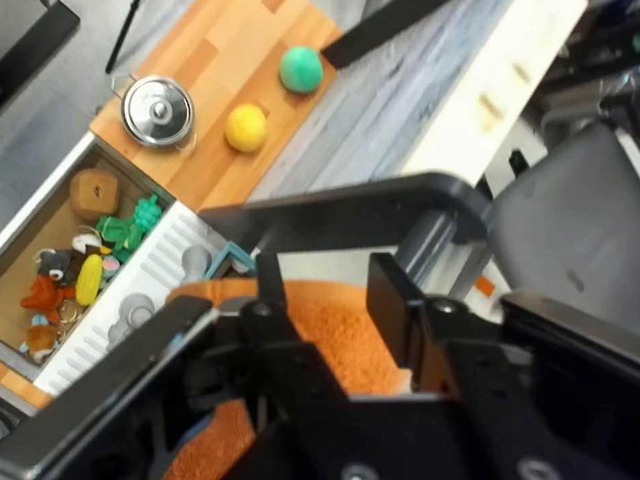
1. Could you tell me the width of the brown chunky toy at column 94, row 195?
~7.3cm
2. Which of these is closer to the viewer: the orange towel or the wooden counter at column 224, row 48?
the orange towel
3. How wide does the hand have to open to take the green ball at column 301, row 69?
~6.7cm
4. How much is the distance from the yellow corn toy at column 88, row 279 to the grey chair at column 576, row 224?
~105.0cm
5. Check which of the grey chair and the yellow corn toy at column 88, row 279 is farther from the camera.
the grey chair
